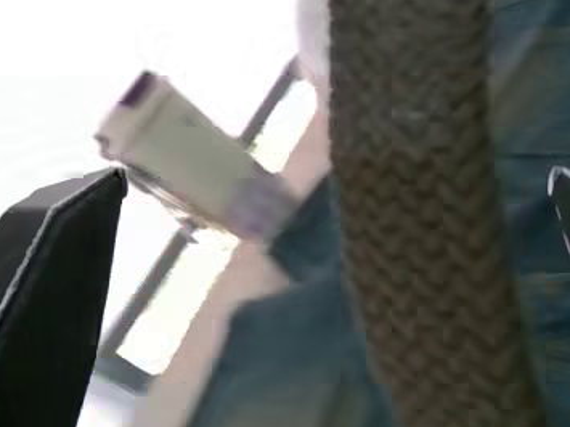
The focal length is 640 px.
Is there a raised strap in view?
Yep

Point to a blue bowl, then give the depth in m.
I can't find the blue bowl in this picture.

